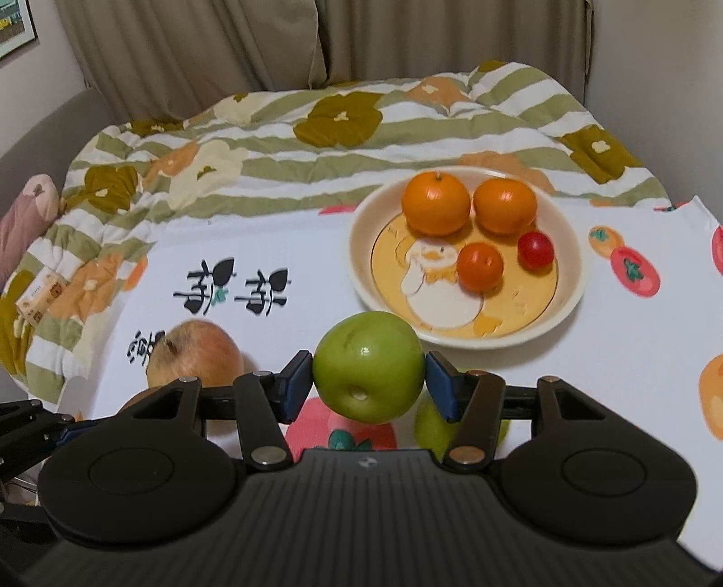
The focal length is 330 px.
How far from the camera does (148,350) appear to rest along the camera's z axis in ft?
0.86

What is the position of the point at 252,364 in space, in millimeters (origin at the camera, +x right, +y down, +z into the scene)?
(-87, 68, 245)

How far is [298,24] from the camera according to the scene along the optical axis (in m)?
0.84

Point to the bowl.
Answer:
(362, 253)

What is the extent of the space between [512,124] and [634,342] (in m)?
0.66

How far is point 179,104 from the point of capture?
3.929 feet

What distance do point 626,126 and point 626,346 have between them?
108.3cm

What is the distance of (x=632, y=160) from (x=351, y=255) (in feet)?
2.46

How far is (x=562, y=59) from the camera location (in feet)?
3.14

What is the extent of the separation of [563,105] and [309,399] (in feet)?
3.23

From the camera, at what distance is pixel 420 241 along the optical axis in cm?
29.6

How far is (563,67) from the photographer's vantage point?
38.57 inches

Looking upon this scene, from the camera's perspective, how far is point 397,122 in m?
0.75

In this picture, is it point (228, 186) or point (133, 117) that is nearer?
point (228, 186)

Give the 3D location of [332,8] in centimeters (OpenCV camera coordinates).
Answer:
(-11.0, -90.7, 86.6)

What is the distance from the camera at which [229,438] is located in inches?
7.27

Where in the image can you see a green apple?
[368, 373]

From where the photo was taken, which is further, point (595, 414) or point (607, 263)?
point (607, 263)

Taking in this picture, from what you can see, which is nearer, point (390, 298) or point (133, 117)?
point (390, 298)
